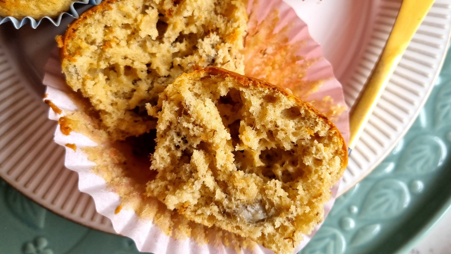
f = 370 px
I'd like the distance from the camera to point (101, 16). about 120 mm
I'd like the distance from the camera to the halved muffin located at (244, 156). about 122 mm
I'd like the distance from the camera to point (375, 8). about 157 mm
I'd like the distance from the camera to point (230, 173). about 118 mm
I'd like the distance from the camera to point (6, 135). about 133 mm
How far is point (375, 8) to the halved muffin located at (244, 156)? about 89 mm
